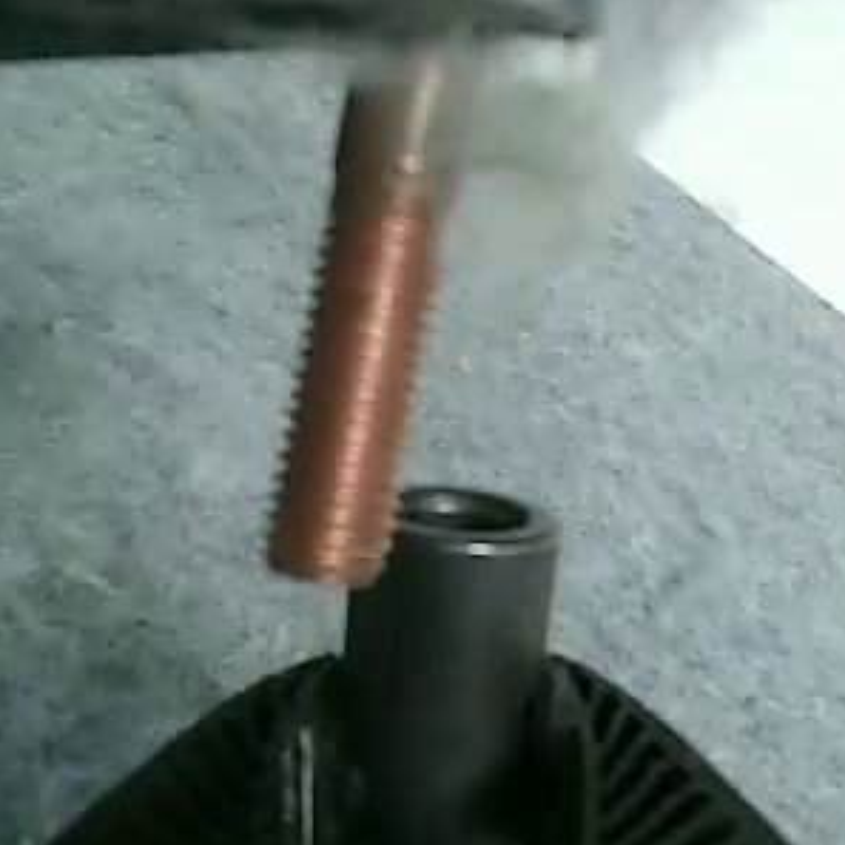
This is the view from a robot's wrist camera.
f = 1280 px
<question>how long is the thing, the copper bolt
(Unit: centimetres) Leave out the unit.</question>
<answer>4.1</answer>
<question>Camera distance of the copper bolt? (Unit: centimetres) Leave out the unit.</question>
<answer>9.9</answer>
